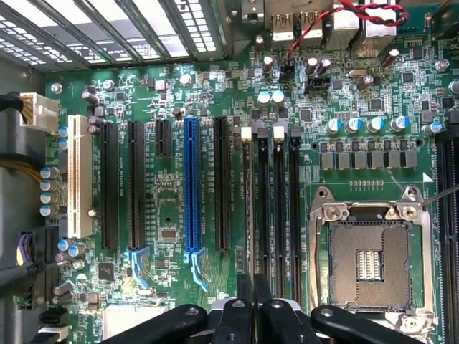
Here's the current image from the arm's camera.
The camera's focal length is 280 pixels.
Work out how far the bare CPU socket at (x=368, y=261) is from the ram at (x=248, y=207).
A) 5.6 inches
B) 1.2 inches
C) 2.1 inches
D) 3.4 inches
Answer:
D
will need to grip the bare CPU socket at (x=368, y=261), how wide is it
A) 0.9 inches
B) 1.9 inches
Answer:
B
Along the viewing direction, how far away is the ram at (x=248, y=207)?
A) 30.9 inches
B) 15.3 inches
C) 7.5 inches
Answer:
C
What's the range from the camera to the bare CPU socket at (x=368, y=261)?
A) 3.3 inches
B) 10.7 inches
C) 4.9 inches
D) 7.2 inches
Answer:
D
